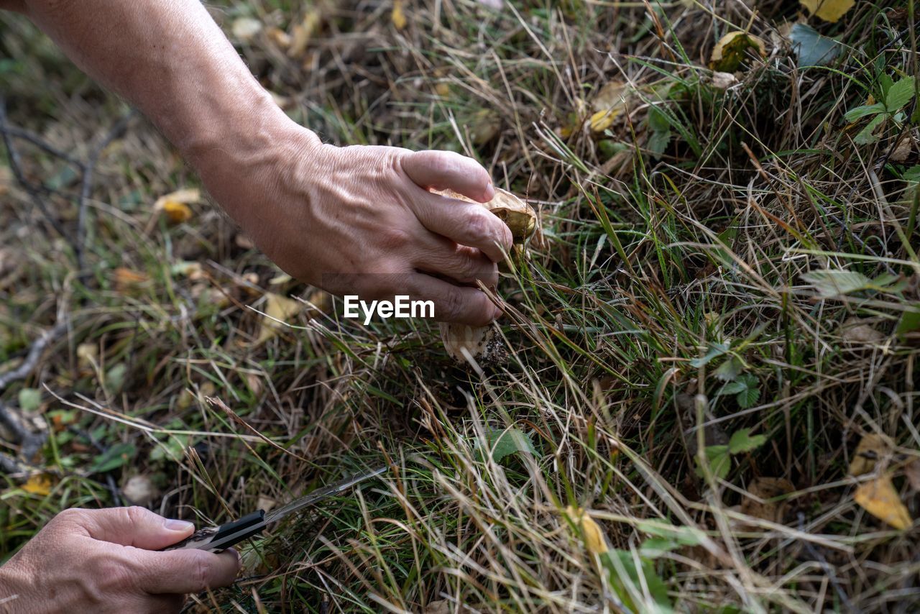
[request] Which is more close to camera, the spot at pixel [469, 112] or the knife @ [262, 518]? Tell me briefly.
[reply] I'd say the knife @ [262, 518].
[request] Which object, the spot at pixel [211, 513] or the black knife handle, has more distance to the camera? Tell me briefly.
[reply] The spot at pixel [211, 513] lies farther out.
[request] Which of these is closer to the viewer: the spot at pixel [306, 309] or the spot at pixel [351, 443]? Tell me briefly.
[reply] The spot at pixel [351, 443] is nearer.
[request] For the log: distance between the spot at pixel [306, 309] and the black knife handle @ [223, 534] in inches? Tell me briefly.
[reply] Roughly 6.0 inches.
[request] What's the spatial distance between the knife @ [262, 518] and the spot at pixel [469, 112] in inches? Tell me briefly.
[reply] Roughly 11.0 inches in a straight line.
